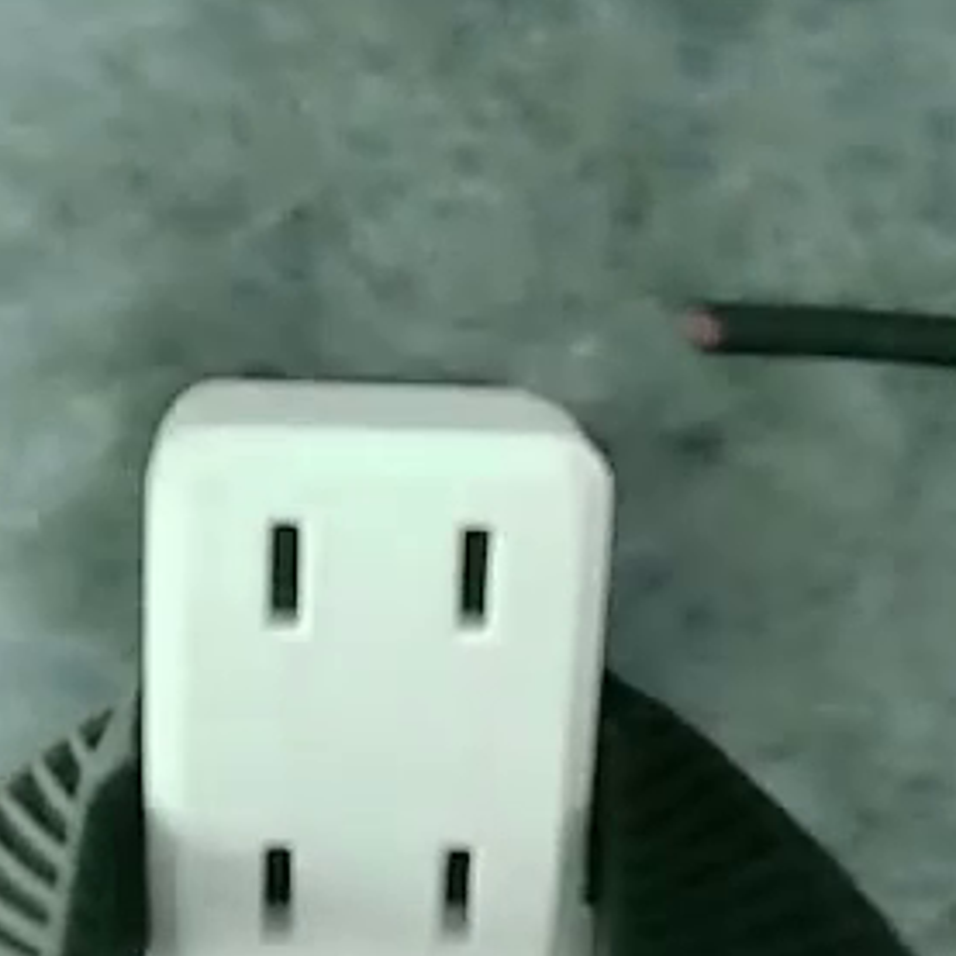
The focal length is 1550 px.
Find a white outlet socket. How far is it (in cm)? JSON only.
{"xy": [371, 723], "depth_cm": 10.2}
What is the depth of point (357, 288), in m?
0.111
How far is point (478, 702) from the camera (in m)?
0.101
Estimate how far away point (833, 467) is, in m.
0.116
